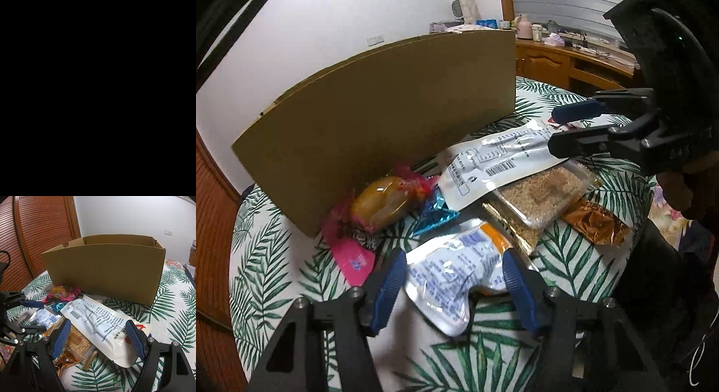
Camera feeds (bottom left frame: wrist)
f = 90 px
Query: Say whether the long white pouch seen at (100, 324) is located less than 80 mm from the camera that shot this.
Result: no
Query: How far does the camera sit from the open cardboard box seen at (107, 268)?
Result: 167 mm from the camera.
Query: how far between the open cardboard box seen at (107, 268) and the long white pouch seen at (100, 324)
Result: About 99 mm.
